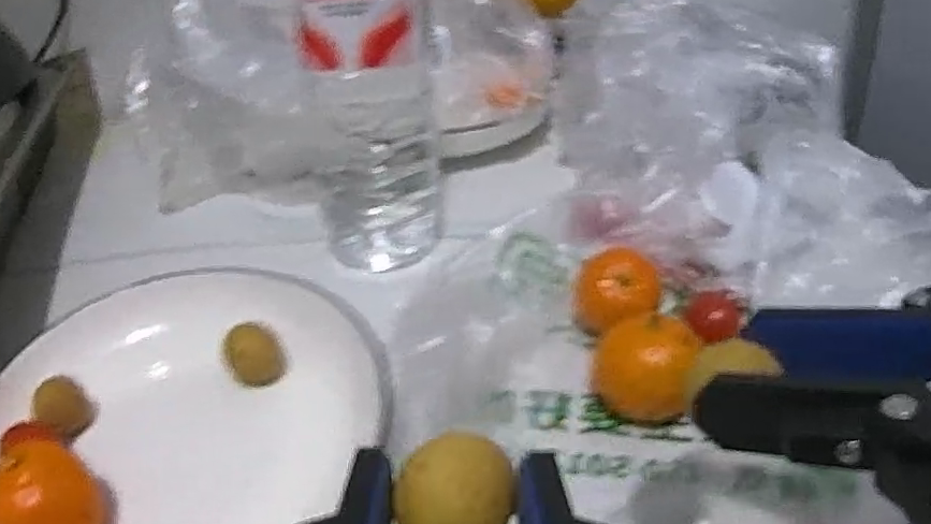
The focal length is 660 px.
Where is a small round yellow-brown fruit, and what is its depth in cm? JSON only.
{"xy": [63, 407], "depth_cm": 23.6}
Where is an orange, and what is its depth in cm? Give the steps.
Pixel: (642, 363)
Opposite edges: (630, 419), (657, 313)
Apparent size = √((657 − 630)² + (419 − 313)²) = 109 px
Real size ≈ 4.2 cm
Depth = focal length × real size / apparent size = 660 × 4.2 / 109 = 25.4 cm
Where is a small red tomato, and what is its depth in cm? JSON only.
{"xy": [713, 315], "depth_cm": 27.7}
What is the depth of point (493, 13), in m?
0.41
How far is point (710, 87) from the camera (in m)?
0.30
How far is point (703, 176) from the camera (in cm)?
30.9
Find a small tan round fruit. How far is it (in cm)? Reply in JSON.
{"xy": [456, 479], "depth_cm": 11.5}
